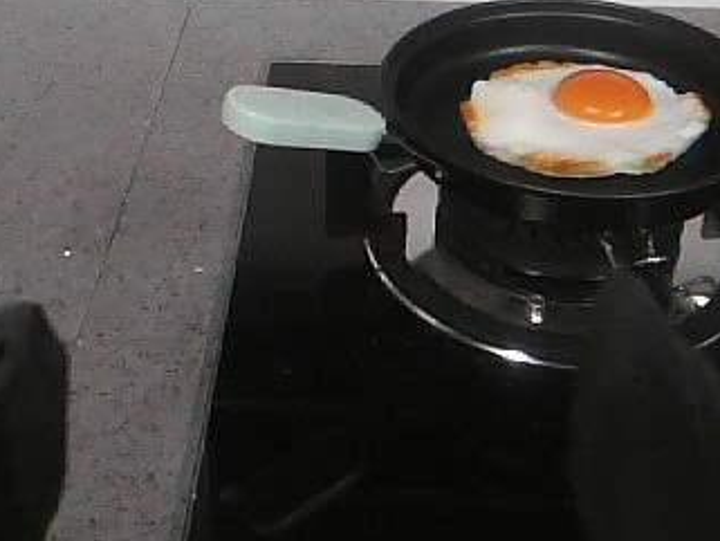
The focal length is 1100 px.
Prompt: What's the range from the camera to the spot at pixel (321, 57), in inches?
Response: About 26.1 inches from the camera.

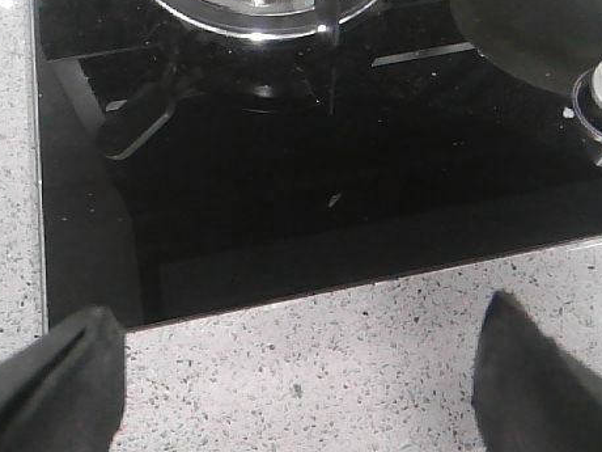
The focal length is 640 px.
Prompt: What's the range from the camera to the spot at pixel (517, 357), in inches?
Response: About 4.0 inches from the camera.

